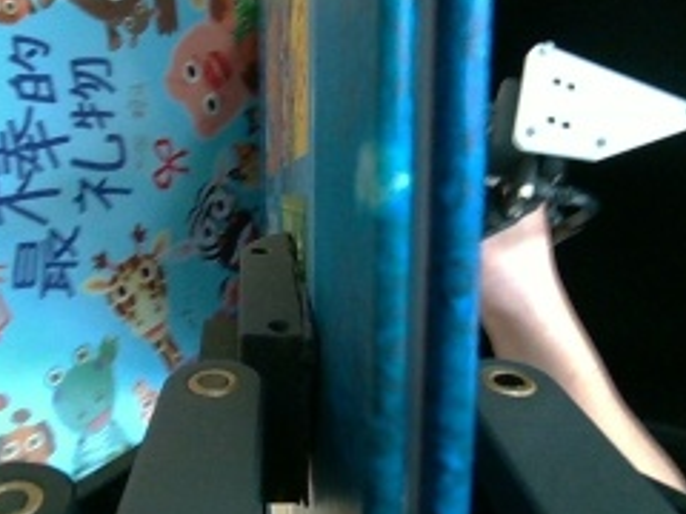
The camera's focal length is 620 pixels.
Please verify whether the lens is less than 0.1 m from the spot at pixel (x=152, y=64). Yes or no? No.
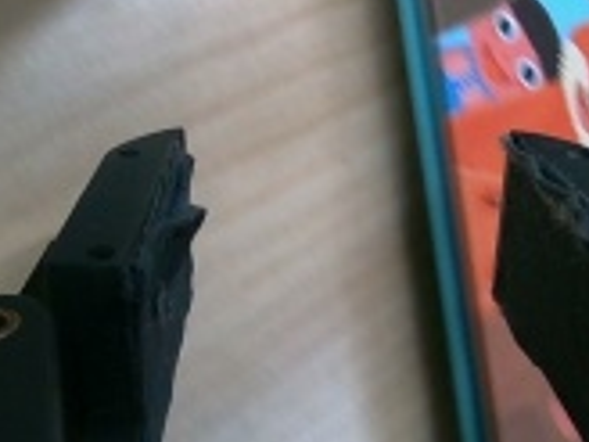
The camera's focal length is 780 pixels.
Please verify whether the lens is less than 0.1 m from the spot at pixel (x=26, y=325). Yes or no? Yes.
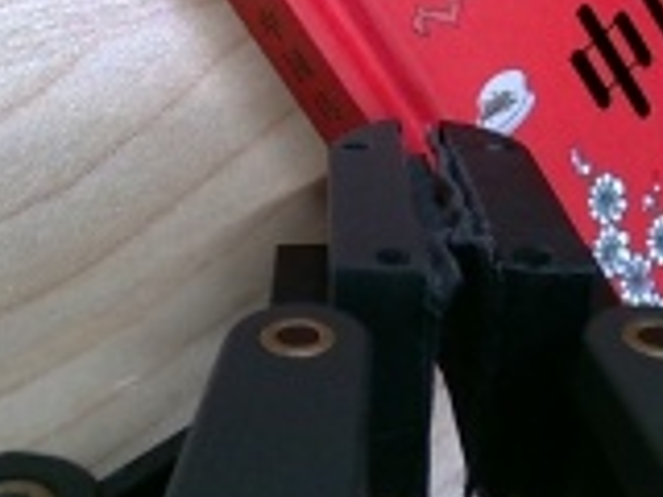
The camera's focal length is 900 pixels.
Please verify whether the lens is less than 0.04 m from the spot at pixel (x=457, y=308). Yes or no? No.
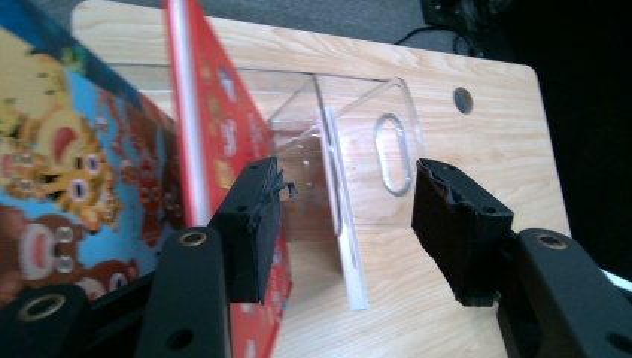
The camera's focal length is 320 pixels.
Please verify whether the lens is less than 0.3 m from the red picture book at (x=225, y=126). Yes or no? Yes.
